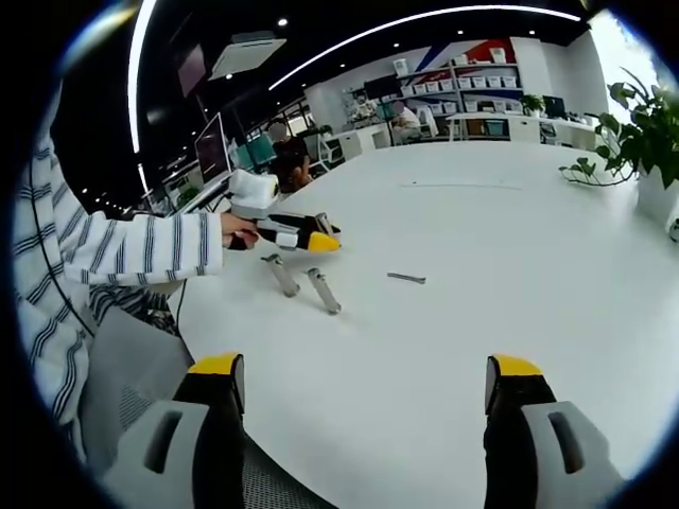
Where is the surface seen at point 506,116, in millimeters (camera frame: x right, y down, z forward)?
(1890, -1776, 1870)

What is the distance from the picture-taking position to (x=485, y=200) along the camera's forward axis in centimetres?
36.7

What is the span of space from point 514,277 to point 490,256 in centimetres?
4.8

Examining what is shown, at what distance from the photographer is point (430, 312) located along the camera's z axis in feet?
0.726

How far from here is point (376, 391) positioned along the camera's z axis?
16.9 cm

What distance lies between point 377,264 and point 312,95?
6.405 metres

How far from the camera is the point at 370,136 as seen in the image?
131.15 inches

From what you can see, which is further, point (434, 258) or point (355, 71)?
point (355, 71)

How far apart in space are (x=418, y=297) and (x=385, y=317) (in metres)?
0.044

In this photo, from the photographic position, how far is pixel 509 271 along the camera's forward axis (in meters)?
0.223

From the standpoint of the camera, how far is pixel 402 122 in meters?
3.461

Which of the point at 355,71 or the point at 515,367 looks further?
the point at 355,71

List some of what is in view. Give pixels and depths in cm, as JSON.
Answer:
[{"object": "loose cotter pin", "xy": [405, 278], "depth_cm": 27.3}]

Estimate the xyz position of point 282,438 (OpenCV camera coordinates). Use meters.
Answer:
(-0.064, 0.161, 0.147)

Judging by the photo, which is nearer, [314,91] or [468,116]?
[468,116]

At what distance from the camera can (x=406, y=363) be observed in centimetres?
18.4

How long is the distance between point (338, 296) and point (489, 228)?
247 mm

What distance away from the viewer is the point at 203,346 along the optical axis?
0.894 ft
